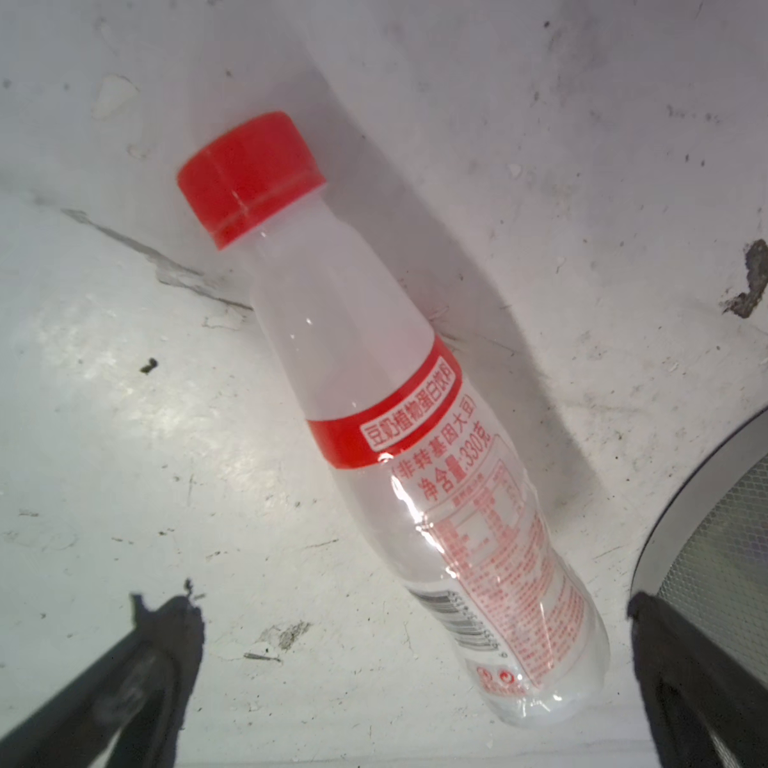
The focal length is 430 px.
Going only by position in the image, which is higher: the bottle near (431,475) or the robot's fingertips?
The bottle near (431,475) is higher in the image.
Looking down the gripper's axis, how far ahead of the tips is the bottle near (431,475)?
24 millimeters more.
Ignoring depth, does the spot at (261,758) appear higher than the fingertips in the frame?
No.
